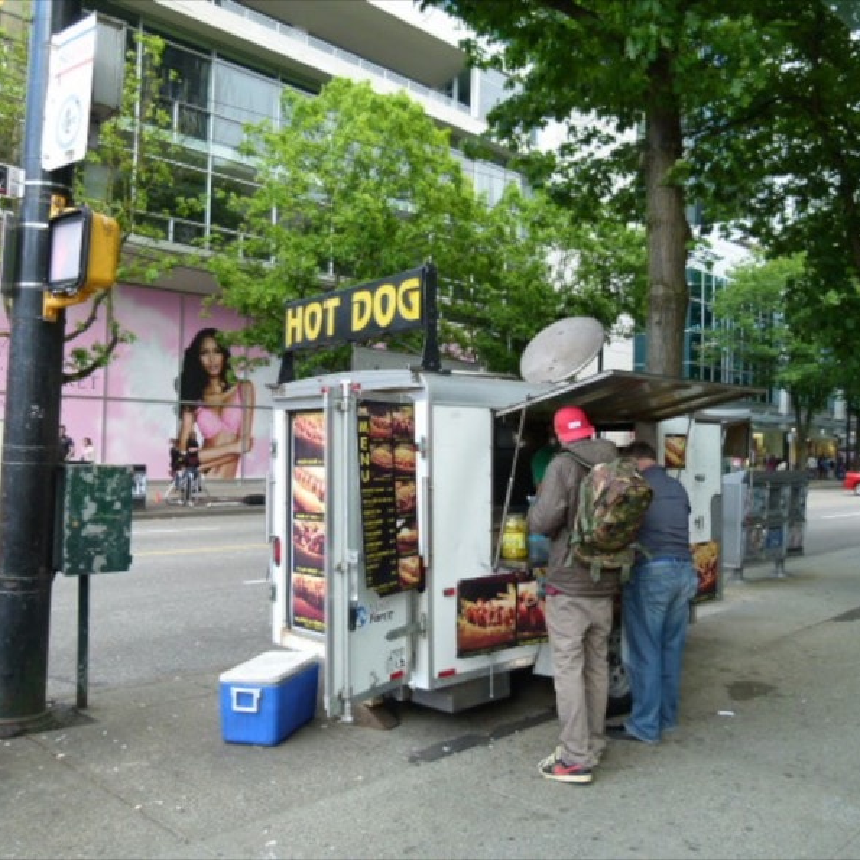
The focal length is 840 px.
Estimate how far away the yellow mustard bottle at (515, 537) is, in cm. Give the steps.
Edges: (514, 513), (514, 561)
Real span ≈ 30.6 cm
Apparent span = 561 - 513 = 48 px
Distance from the camera = focal length * real span / apparent span = 840 * 30.6 / 48 = 535.5 cm
